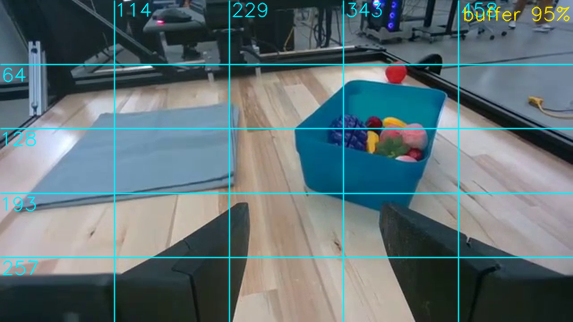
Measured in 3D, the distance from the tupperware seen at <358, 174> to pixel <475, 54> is 433 cm.
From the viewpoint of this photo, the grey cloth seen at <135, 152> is 39 cm away.
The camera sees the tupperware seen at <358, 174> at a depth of 27 cm.
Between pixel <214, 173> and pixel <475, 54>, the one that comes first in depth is pixel <214, 173>.
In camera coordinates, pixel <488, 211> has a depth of 28 cm.
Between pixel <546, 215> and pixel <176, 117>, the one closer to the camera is pixel <546, 215>.
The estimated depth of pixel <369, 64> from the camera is 70 cm.
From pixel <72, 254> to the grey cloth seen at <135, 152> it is 17 cm.
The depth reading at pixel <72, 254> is 26 cm.
